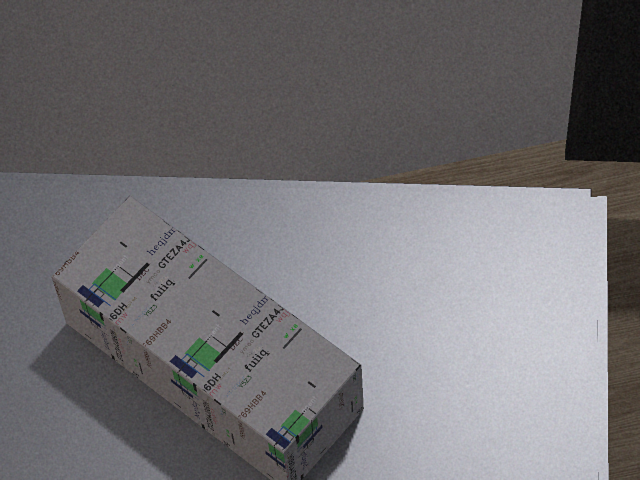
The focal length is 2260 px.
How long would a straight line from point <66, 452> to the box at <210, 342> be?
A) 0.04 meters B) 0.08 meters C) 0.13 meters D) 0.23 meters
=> C) 0.13 meters
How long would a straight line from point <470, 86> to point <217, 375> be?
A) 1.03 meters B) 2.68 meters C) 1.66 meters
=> C) 1.66 meters
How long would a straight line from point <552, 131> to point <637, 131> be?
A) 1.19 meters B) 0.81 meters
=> A) 1.19 meters
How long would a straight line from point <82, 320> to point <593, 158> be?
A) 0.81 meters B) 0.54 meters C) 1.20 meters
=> B) 0.54 meters
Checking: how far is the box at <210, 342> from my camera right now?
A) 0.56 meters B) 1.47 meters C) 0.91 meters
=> B) 1.47 meters
